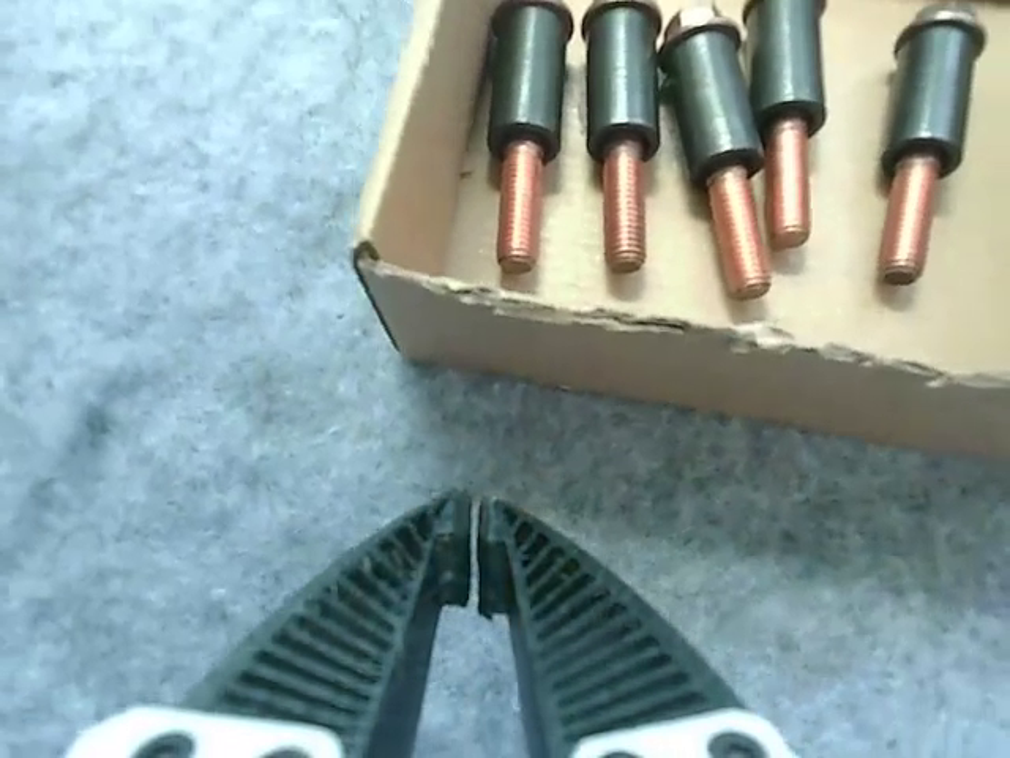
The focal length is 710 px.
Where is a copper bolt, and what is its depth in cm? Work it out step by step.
Position in the image: (731, 196)
Endpoints: (726, 169), (753, 297)
Apparent span = sqrt((753 - 726)^2 + (297 - 169)^2) = 131 px
Actual span ≈ 3.1 cm
Depth = focal length * actual span / apparent span = 710 * 3.1 / 131 = 16.8 cm
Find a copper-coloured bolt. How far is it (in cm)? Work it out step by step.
Position in the image: (521, 204)
Endpoints: (517, 274), (523, 141)
Apparent span = sqrt((523 - 517)^2 + (274 - 141)^2) = 133 px
Actual span ≈ 3.1 cm
Depth = focal length * actual span / apparent span = 710 * 3.1 / 133 = 16.5 cm
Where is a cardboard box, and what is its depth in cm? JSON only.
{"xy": [837, 354], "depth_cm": 11.2}
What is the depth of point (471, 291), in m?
0.116
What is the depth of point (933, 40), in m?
0.175
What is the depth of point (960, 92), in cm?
17.0
